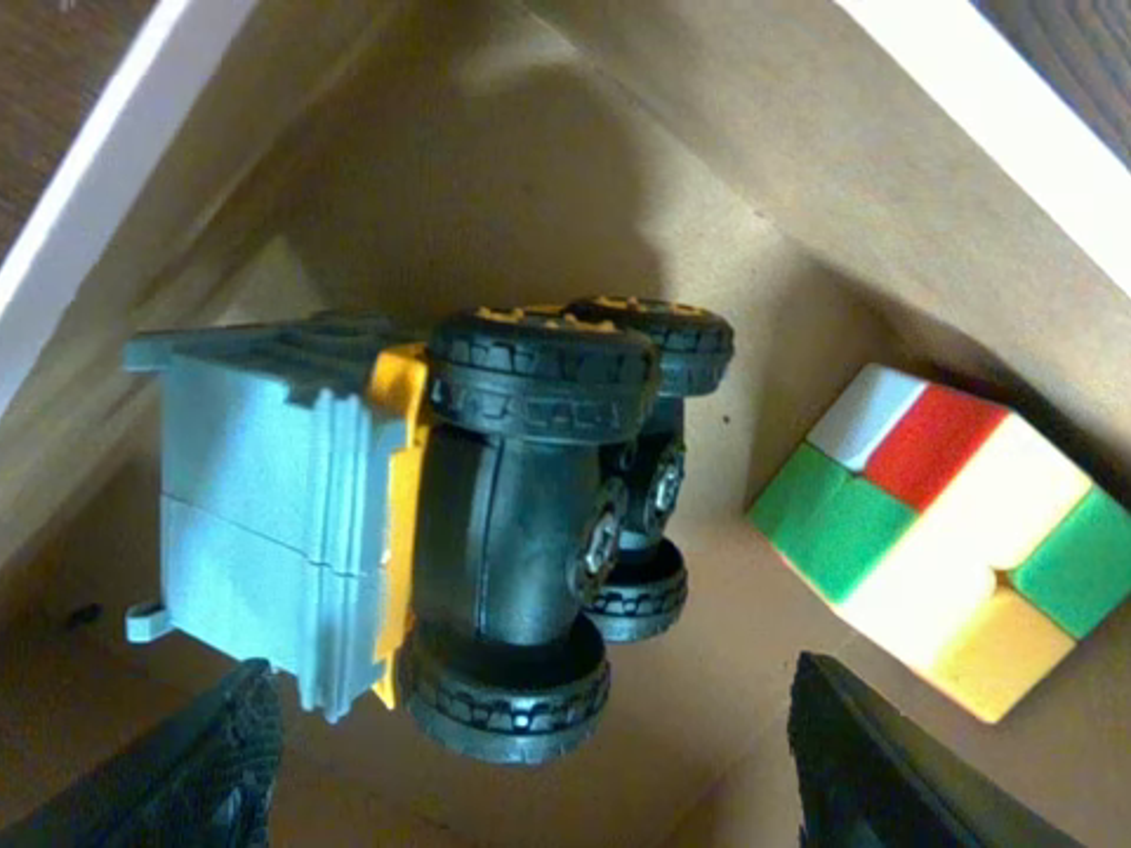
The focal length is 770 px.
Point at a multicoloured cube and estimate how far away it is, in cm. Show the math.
Position in the image: (948, 531)
Edge pixels: (866, 637), (1040, 432)
Size in the image = √((1040 - 866)² + (637 - 432)²) = 269 px
Physical size ≈ 5.0 cm
Depth = focal length · physical size / size in the image = 770 · 5.0 / 269 = 14.3 cm
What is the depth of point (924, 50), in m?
0.076
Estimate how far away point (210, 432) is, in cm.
10.3
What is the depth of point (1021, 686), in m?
0.154
